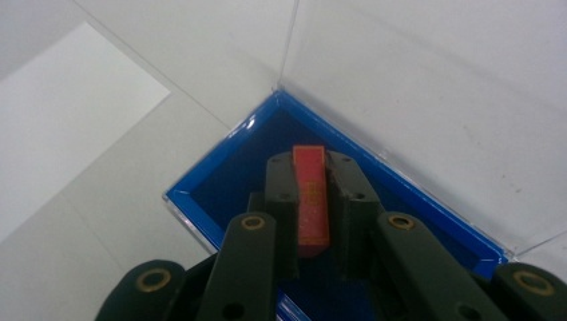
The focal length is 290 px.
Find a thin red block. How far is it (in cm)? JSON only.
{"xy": [310, 194], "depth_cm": 9.6}
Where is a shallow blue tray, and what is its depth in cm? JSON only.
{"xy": [221, 166], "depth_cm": 14.6}
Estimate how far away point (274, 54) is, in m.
0.193
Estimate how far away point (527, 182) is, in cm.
14.7
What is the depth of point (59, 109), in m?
0.189
